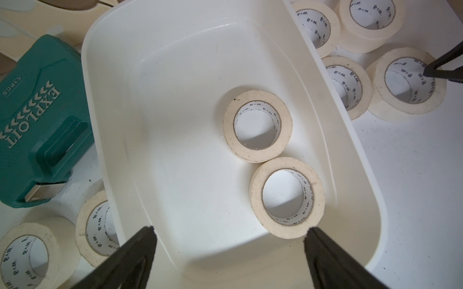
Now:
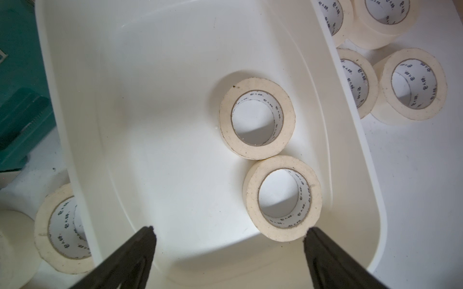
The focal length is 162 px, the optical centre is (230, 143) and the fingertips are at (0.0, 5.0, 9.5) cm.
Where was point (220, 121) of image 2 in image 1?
[224, 130]
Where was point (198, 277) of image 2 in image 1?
[212, 275]
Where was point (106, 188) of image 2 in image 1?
[131, 192]
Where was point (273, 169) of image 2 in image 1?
[275, 170]
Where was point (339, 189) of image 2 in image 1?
[341, 187]
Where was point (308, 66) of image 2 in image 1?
[300, 75]
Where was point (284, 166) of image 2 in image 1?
[285, 166]
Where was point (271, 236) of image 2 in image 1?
[277, 234]
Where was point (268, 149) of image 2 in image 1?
[268, 151]
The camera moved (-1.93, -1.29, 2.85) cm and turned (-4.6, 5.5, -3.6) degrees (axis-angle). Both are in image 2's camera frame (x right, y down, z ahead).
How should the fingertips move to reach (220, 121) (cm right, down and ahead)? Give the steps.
Same point in image 1: (224, 130)
Lens distortion: small
Without the rotation = (224, 130) rotated by (4.6, -5.5, 3.6) degrees = (209, 116)
Shift in x = 209 - 220 = -11 px
Pixels from centre = 209 - 230 = -21 px
Depth = (focal length · move right - pixels from centre · move ahead) / shift = (162 · (-1.93) - (-21) · 2.85) / (-11) = (-312.66 - (-59.85)) / (-11) = -252.81 / (-11) = 23.0 cm
Right of the camera = (x - centre x) · depth / focal length = (220 - 230) · 23.0 / 162 = -1.4 cm
Down from the camera = (y - centre y) · depth / focal length = (121 - 143) · 23.0 / 162 = -3.1 cm
From the fingertips = (right, down, depth) - fingertips = (-1.4, -3.1, 23.0) - (0.0, 5.0, 9.5) = (-1.4, -8.1, 13.5) cm
Between the fingers? no
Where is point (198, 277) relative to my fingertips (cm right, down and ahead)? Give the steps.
Same point in image 1: (212, 275)
Lens distortion: small
Without the rotation = (212, 275) rotated by (4.6, -5.5, 3.6) degrees = (190, 255)
Shift in y = 255 - 277 = -22 px
Pixels from centre = 255 - 143 = 112 px
Depth = (focal length · move down - pixels from centre · move ahead) / shift = (162 · (-1.29) - 112 · 2.85) / (-22) = (-208.98 - 319.2) / (-22) = -528.18 / (-22) = 24.0 cm
Right of the camera ≈ -4.7 cm
Down from the camera ≈ 18.6 cm
From the fingertips = (right, down, depth) - fingertips = (-4.7, 18.6, 24.0) - (0.0, 5.0, 9.5) = (-4.7, 13.6, 14.5) cm
Between the fingers? no
